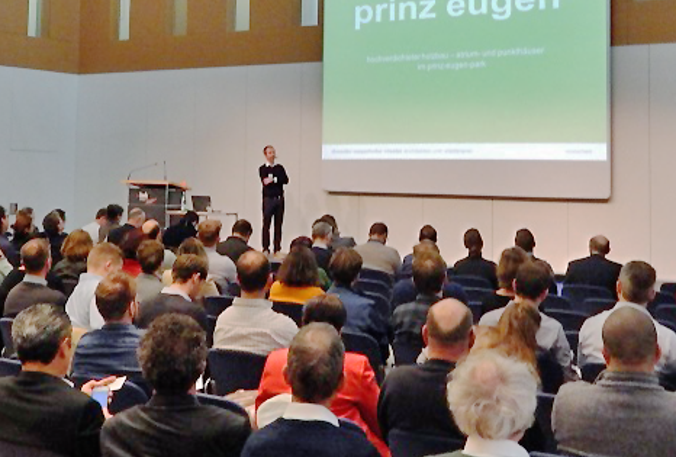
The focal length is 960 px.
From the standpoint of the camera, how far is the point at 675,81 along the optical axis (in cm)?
1234

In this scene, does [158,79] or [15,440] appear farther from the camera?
[158,79]

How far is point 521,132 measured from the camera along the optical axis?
1261 cm

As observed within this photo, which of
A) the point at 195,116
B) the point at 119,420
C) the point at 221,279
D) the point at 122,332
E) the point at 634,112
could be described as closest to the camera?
the point at 119,420

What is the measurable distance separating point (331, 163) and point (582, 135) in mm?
3512

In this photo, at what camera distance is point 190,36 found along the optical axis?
15.6m

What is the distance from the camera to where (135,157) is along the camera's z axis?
16073mm

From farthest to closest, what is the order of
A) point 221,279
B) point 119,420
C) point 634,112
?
point 634,112 > point 221,279 > point 119,420

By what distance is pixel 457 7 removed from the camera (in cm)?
1293

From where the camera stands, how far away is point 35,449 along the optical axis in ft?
9.78

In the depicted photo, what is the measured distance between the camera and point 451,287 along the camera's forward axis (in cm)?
616

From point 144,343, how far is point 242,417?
37cm

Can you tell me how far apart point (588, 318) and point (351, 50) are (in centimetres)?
857

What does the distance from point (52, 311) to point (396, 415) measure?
1.25 meters

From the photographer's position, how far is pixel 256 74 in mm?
15013

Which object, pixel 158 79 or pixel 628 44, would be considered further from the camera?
pixel 158 79

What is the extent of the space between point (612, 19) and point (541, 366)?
920 centimetres

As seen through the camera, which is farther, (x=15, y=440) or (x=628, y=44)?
(x=628, y=44)

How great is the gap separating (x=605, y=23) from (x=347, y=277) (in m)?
7.56

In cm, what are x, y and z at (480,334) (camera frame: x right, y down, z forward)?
(51, 38, 357)

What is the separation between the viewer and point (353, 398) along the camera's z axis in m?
3.68

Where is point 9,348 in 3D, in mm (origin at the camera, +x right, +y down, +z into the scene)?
(-1905, 700, 5385)

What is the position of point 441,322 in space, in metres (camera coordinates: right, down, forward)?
(0.35, 0.32, 3.37)
